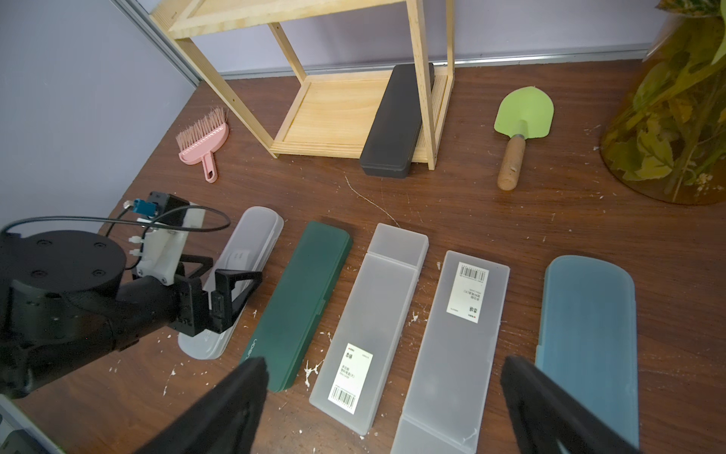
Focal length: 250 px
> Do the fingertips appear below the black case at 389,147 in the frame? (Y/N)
Y
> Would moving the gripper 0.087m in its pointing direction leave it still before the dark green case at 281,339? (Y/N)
Y
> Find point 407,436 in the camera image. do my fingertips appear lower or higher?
higher
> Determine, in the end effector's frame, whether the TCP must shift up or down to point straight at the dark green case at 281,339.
down
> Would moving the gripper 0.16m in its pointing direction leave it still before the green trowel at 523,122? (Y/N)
Y
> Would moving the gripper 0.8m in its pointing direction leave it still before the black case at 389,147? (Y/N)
N
